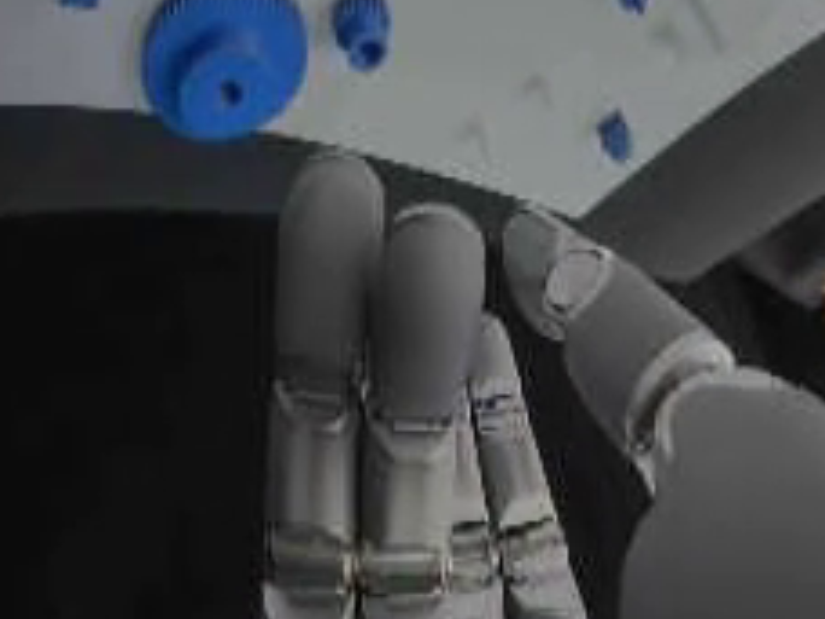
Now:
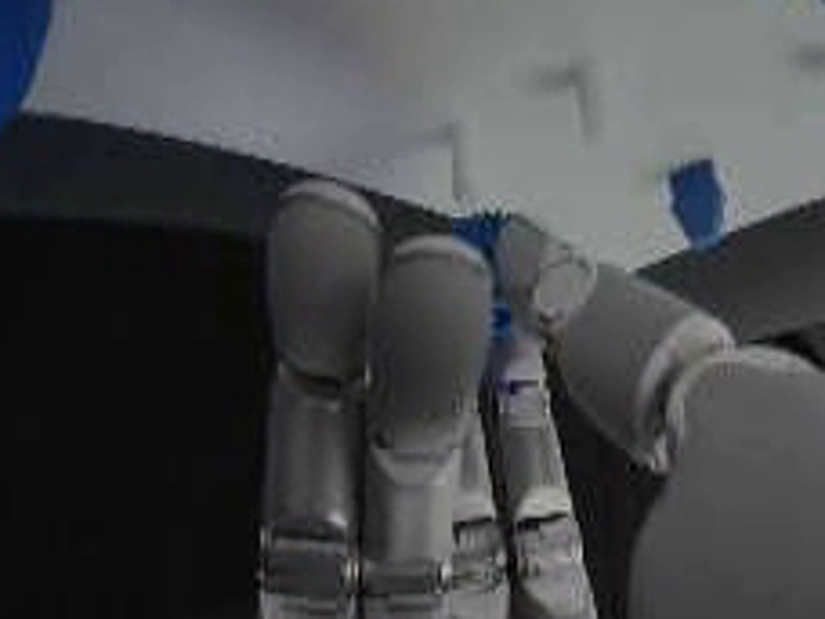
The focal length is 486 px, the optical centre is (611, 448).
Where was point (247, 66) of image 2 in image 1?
[380, 102]
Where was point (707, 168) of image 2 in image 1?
[618, 117]
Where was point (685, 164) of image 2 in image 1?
[605, 117]
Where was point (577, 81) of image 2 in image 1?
[539, 85]
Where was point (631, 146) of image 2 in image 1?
[573, 112]
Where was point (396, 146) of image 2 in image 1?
[446, 139]
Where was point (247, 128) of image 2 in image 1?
[371, 137]
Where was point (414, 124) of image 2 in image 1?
[457, 124]
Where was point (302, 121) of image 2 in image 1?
[400, 130]
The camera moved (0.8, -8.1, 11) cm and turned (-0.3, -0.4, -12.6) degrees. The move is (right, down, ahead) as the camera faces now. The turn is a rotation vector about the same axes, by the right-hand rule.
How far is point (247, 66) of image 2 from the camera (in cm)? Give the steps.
Match in image 1: (380, 102)
Lens distortion: too large to triangulate
Depth by eye ≈ 8.0 cm
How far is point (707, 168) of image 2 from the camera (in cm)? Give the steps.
Match in image 1: (618, 117)
Lens distortion: too large to triangulate
Depth by eye ≈ 17.2 cm
